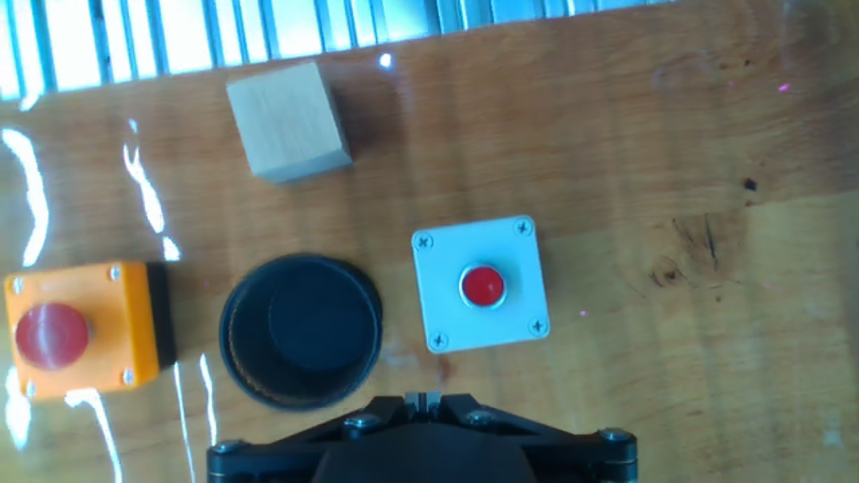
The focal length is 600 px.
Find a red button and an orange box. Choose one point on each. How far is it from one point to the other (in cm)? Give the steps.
Red button: pixel (51, 330), depth ~ 34.0 cm
Orange box: pixel (102, 289), depth ~ 36.5 cm
Gap in the image plane ~ 2.6 cm
Depth gap = 36.5 - 34.0 = 2.5 cm
Straight-line distance = sqrt(gap in the image plane**2 + depth gap**2) = sqrt(2.6**2 + 2.5**2) = 3.6 cm
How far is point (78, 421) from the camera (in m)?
0.42
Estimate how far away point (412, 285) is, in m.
0.44
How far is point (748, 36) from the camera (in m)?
0.45
